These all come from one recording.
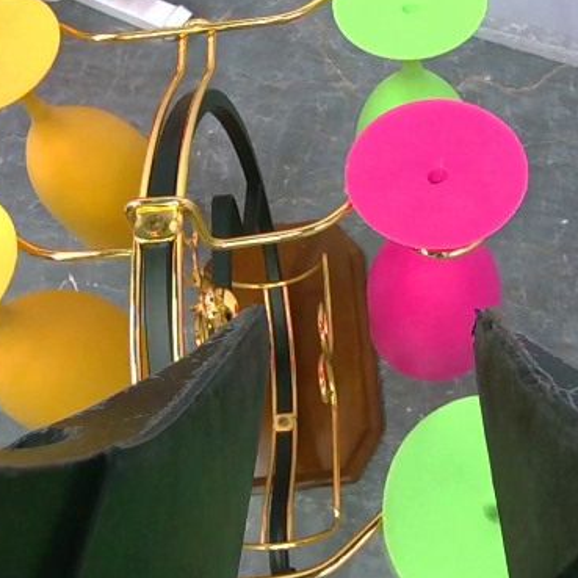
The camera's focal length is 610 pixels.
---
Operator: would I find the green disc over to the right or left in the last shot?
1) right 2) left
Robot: 1)
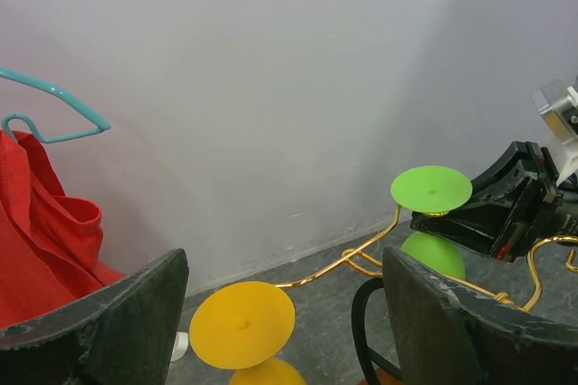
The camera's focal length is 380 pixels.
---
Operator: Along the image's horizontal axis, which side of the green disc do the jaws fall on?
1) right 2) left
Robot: 2)
